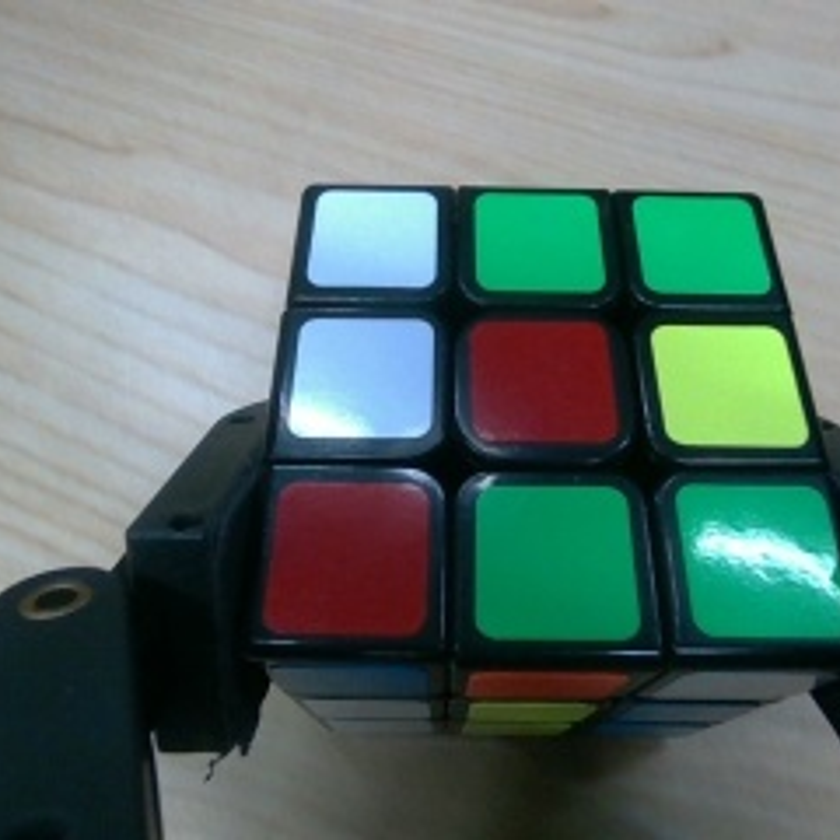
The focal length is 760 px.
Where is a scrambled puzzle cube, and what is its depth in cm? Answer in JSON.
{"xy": [551, 565], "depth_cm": 6.3}
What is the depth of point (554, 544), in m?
0.064
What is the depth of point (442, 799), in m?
0.112
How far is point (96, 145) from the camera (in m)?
0.169
